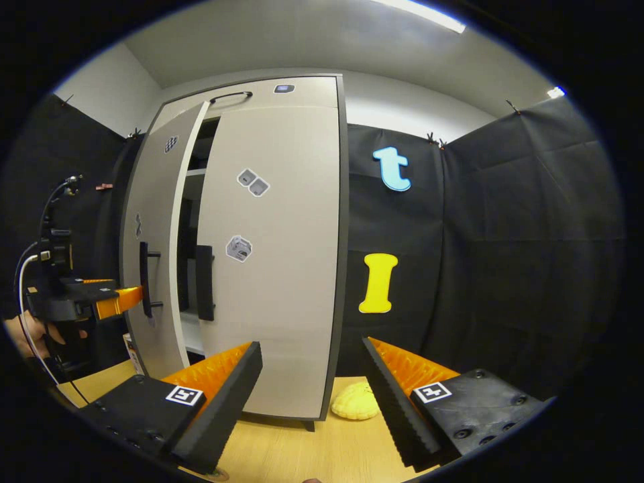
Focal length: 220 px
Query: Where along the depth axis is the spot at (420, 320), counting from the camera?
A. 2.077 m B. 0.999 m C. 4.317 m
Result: B. 0.999 m
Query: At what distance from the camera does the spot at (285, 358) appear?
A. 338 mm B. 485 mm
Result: A. 338 mm
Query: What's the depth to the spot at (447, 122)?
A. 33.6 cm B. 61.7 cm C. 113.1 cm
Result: C. 113.1 cm
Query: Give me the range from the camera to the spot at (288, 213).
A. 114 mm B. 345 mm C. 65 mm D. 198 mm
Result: B. 345 mm
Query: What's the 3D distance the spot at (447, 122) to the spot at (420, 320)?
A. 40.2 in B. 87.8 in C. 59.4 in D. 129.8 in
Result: C. 59.4 in
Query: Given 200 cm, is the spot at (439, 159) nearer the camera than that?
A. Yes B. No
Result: A. Yes
